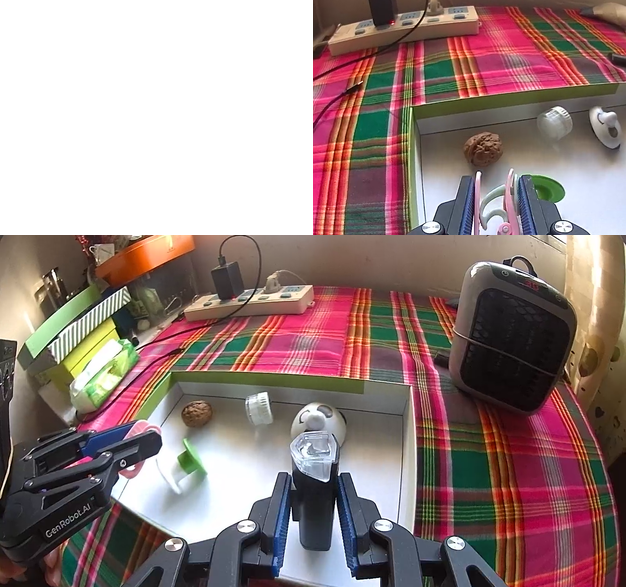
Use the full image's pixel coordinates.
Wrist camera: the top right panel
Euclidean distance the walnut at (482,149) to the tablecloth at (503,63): 15.4 centimetres
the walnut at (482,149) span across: 3.0 centimetres
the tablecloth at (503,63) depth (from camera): 28.6 centimetres
